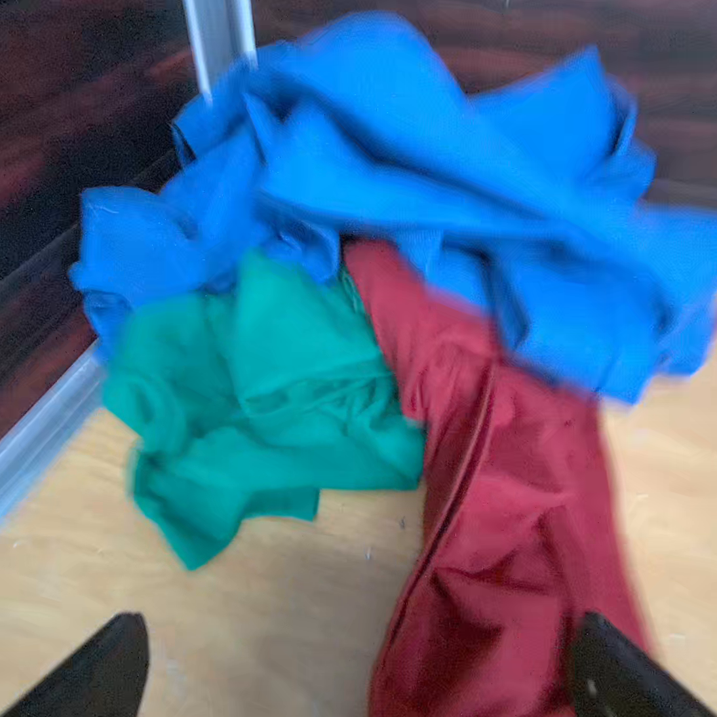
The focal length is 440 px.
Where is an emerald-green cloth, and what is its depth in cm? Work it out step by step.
Position in the image: (263, 396)
Edge pixels: (139, 440), (381, 352)
Span in pixels = sqrt((381 - 139)^2 + (440 - 352)^2) = 258 px
Physical span ≈ 12.9 cm
Distance = focal length * physical span / span in pixels = 440 * 12.9 / 258 = 22.0 cm
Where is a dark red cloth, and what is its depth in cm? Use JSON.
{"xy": [508, 497], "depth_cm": 19.5}
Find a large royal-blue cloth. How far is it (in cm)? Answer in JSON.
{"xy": [420, 173], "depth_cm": 21.6}
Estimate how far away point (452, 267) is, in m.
0.23
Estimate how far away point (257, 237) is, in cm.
25.8
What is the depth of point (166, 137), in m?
0.36
